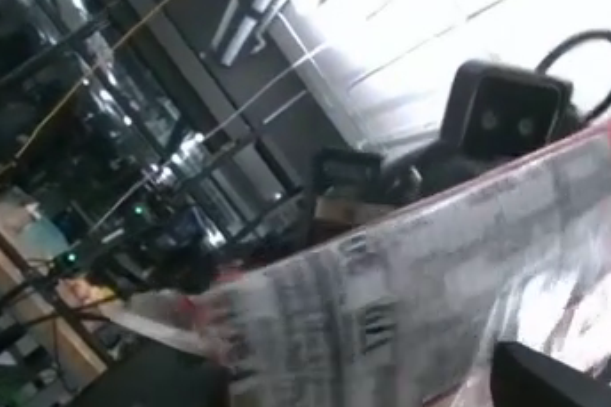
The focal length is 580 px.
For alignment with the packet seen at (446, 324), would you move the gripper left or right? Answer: right
